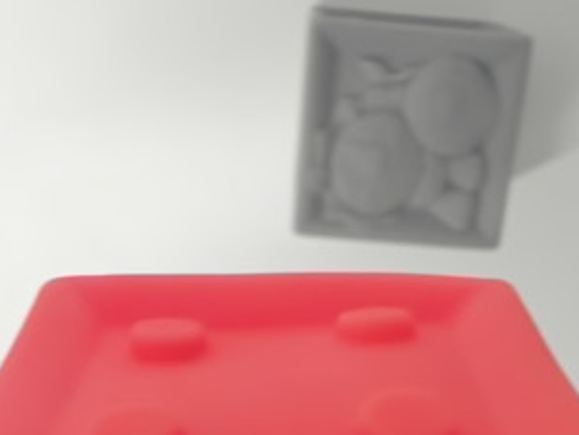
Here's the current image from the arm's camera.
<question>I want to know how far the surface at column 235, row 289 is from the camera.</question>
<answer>Approx. 10.2 cm</answer>
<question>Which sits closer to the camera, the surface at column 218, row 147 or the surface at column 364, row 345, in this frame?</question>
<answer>The surface at column 364, row 345</answer>
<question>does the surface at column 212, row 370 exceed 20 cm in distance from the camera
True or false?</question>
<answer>False</answer>
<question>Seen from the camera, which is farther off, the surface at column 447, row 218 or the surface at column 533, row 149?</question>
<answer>The surface at column 533, row 149</answer>
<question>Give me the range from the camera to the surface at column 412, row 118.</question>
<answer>Approx. 24.4 cm</answer>
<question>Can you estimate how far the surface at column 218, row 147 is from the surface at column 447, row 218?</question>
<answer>Approx. 8.1 cm</answer>
